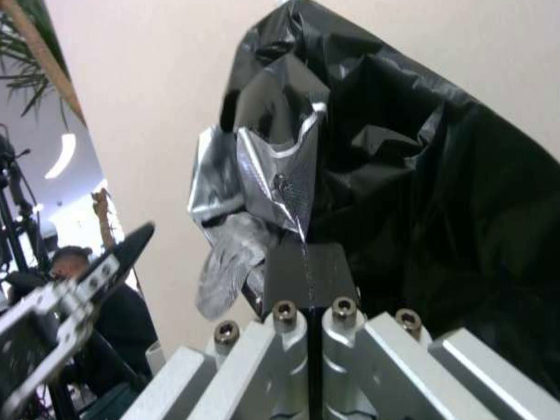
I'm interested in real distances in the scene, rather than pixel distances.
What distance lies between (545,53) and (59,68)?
4.219 ft

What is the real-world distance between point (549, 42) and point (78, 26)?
0.878m

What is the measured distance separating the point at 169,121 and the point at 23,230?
0.817 meters

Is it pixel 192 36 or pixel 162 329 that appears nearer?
pixel 192 36

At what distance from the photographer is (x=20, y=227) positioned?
102.7 centimetres

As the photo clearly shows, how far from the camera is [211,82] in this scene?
548mm

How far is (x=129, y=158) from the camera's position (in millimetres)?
688

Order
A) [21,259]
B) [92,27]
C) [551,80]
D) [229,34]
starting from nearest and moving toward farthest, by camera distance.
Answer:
[551,80] → [229,34] → [92,27] → [21,259]

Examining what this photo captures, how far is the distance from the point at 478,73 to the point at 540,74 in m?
0.060

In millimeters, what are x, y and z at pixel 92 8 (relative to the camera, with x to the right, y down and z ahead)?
(-422, -340, 663)

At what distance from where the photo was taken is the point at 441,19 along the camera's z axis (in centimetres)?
37.2

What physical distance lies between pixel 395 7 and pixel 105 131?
657mm

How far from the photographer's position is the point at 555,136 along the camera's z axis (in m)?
0.342

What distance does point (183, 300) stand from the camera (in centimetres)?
68.1

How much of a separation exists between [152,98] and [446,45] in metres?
0.538

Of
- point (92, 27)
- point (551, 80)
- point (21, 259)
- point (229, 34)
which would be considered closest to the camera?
point (551, 80)

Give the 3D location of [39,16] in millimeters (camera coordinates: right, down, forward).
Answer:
(-860, -520, 1057)

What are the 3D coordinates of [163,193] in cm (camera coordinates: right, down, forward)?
(-25.5, -2.6, 65.5)

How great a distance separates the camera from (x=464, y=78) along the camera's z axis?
372 millimetres

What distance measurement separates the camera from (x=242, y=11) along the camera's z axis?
49.5 centimetres

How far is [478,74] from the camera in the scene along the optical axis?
36.4 cm

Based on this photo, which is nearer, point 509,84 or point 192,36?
point 509,84

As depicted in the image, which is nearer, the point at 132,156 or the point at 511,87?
the point at 511,87
